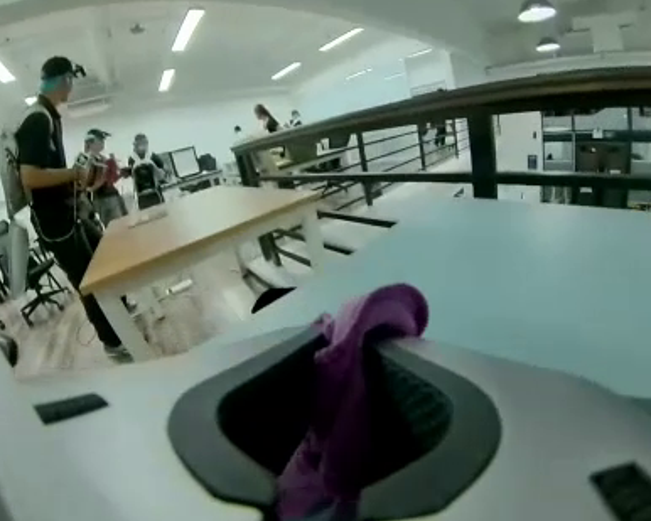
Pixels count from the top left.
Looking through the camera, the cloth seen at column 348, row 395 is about 10 centimetres away.
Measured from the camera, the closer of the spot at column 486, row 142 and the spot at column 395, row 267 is the spot at column 395, row 267.
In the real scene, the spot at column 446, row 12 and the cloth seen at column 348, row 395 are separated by 455 centimetres, point to point.
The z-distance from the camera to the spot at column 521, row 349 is 20 centimetres.
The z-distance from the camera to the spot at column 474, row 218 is 44 centimetres.
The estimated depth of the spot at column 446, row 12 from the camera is 233 centimetres.
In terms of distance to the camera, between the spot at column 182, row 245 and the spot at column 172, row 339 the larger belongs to the spot at column 172, row 339.
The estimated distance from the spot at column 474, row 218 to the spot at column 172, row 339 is 173 centimetres.
